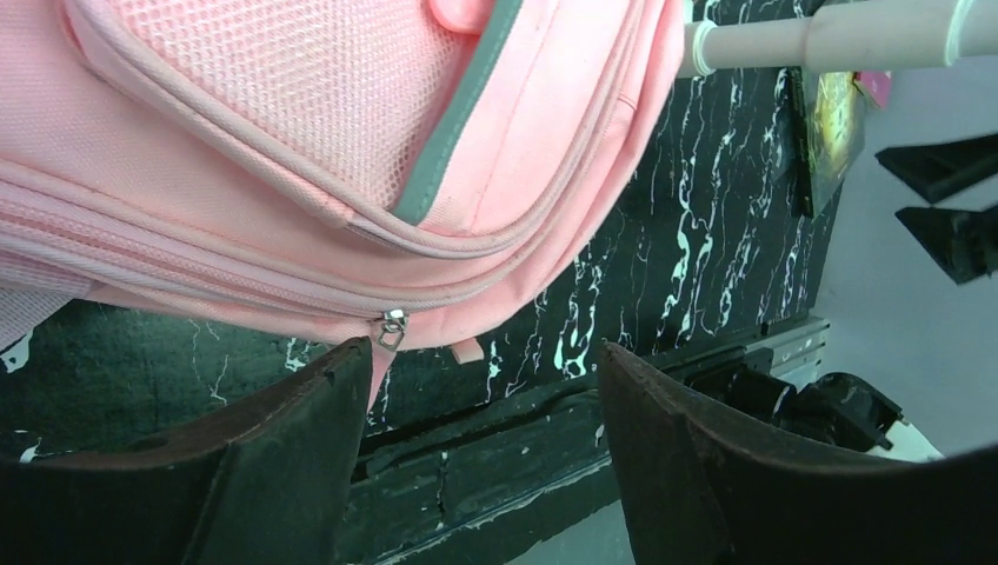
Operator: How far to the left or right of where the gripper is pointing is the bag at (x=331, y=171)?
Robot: To be in line with the bag, the fingertips should slide 3.5 cm to the left.
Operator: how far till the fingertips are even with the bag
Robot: In the pointing direction, the distance still to close between the jaws and the bag is 1.7 cm.
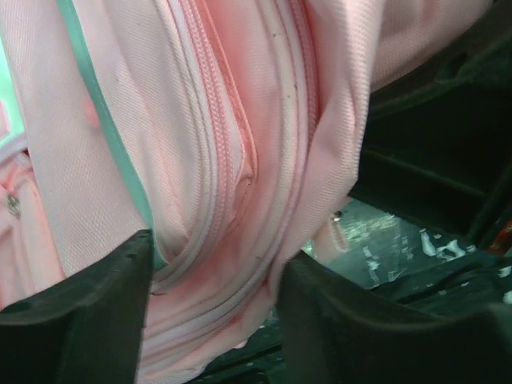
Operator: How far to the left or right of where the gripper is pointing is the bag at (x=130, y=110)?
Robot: To be in line with the bag, the fingertips should slide 3.1 cm to the left.
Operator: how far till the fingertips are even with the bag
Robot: In the pointing direction, the distance still to close between the jaws and the bag is 3.4 cm.
